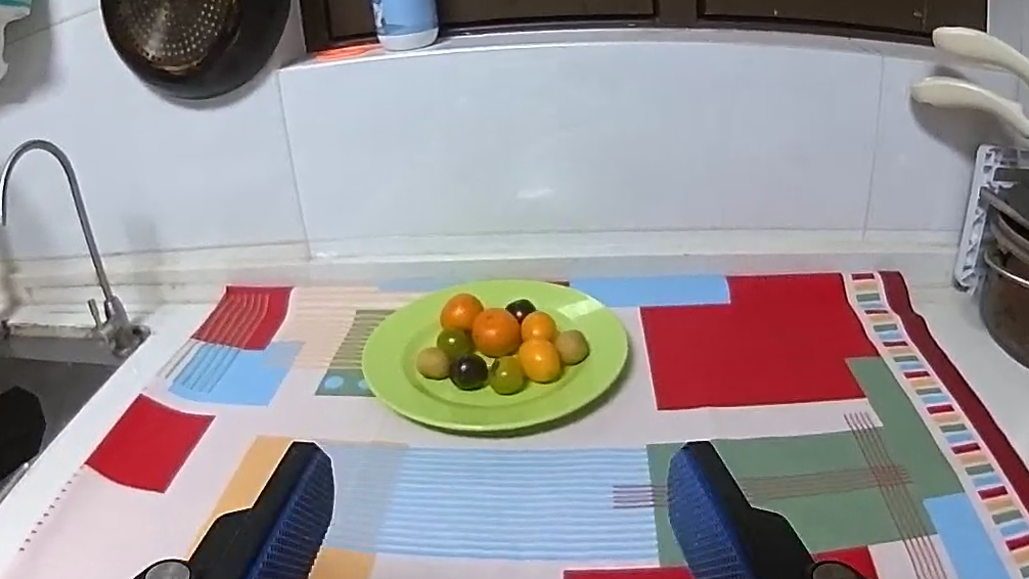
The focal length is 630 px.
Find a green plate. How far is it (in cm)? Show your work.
Position in the image: (391, 373)
Endpoints: (362, 357), (627, 357)
Size in pixels = 627 - 362 = 265 px
Physical size: about 21.8 cm
Depth = focal length * physical size / size in pixels = 630 * 21.8 / 265 = 51.8 cm
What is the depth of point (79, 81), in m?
0.581
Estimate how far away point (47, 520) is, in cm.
35.5
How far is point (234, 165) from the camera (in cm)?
61.6
